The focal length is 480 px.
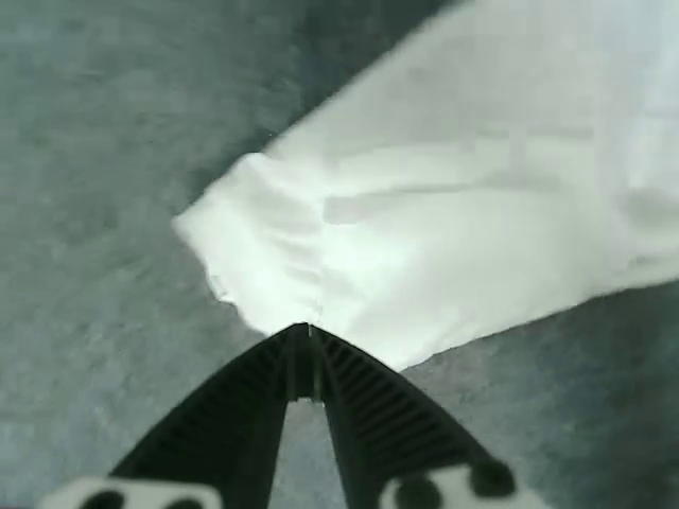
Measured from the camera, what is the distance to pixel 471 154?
0.650 ft

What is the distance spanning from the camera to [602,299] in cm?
21.2

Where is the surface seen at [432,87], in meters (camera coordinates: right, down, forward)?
(0.038, -0.067, 0.193)

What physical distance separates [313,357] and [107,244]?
150mm

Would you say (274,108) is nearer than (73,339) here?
Yes

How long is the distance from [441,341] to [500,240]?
0.179ft

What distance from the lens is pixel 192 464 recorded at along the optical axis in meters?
0.083

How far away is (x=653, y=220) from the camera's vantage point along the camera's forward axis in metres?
0.200

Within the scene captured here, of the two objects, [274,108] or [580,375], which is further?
[580,375]

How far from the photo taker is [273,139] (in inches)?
8.09

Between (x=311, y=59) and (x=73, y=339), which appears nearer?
(x=311, y=59)

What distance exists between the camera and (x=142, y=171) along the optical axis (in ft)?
0.706

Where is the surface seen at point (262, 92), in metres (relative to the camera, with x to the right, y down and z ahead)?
(-0.031, -0.068, 0.200)

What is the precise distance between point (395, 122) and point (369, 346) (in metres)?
0.102

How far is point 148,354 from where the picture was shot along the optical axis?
243 millimetres

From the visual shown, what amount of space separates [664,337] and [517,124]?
118mm

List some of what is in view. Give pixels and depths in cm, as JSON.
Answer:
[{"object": "white shirt", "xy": [456, 212], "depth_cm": 20.5}]

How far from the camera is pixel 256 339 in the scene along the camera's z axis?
0.767 feet
